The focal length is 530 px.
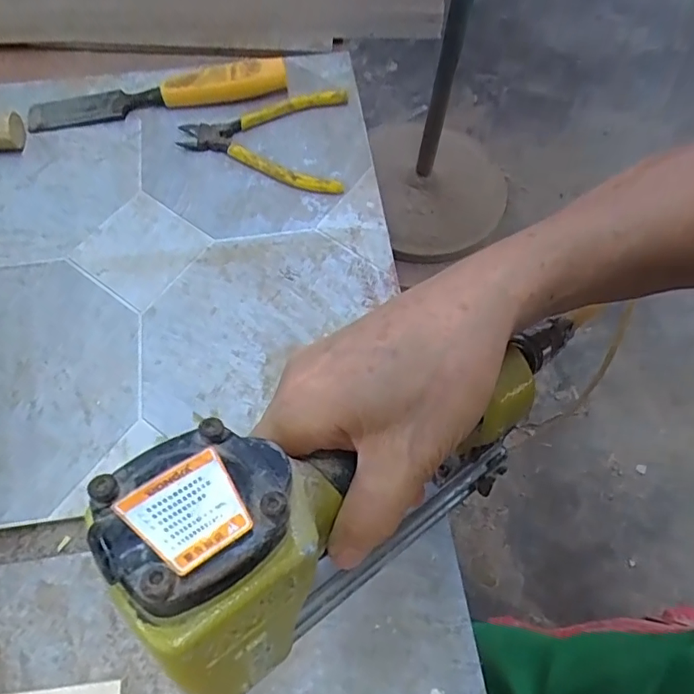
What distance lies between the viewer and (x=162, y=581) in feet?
0.450

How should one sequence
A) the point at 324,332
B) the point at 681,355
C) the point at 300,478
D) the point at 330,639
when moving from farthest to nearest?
the point at 681,355 > the point at 324,332 > the point at 330,639 > the point at 300,478

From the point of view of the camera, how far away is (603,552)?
976 millimetres

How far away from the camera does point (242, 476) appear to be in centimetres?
16.5

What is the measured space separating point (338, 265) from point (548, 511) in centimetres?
78.7

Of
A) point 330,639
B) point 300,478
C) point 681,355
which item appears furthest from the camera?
point 681,355

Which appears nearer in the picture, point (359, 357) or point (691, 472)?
point (359, 357)

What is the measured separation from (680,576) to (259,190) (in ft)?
3.302

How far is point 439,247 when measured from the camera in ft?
4.040

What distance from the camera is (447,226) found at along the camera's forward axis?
1203mm

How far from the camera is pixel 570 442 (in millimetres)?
1057

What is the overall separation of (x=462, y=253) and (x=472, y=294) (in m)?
1.022

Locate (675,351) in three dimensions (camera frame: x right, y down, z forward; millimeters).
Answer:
(655, 10, 1059)

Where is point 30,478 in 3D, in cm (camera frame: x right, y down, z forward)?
(-21.0, 8.7, 35.2)

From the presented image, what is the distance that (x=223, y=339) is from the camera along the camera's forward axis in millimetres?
395

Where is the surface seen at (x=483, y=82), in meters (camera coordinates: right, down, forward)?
(0.377, -0.729, 1.464)

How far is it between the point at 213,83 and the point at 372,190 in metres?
0.170

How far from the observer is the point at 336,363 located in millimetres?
191

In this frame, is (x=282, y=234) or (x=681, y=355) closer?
(x=282, y=234)

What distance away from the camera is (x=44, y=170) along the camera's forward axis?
451mm

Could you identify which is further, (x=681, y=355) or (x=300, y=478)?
(x=681, y=355)

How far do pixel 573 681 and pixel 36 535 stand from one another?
41.1 cm

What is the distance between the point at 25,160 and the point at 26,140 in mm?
20
